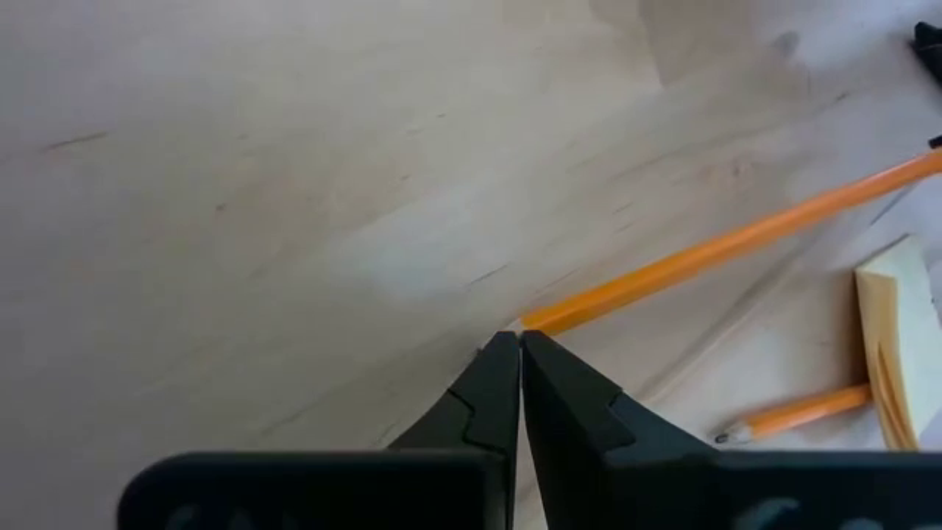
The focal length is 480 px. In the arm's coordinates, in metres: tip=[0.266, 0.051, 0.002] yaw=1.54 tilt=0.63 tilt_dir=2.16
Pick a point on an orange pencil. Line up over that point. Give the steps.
Orange pencil: at (537, 315)
Spot straight below the gripper: (510, 350)
Offset right in the picture ~ 0.008 m
Offset up in the picture ~ 0.008 m
Picture right, in the arm's axes = (cos(yaw), sin(yaw)) = (cos(1.54), sin(1.54)) = (0.031, 1.000)
Picture up, in the arm's axes = (-sin(yaw), cos(yaw)) = (-1.000, 0.031)
Move = offset right * picture right + offset up * picture up = 0.008 * (0.031, 1.000) + 0.008 * (-1.000, 0.031) = (-0.008, 0.008) m
Target = tip + move = (0.266, 0.051) + (-0.008, 0.008) = (0.258, 0.059) m
Length of the move = sqrt((-0.008)**2 + 0.008**2) = 0.011 m
Lined up before the move (within 0.02 m)? 0.011 < 0.02, so yes
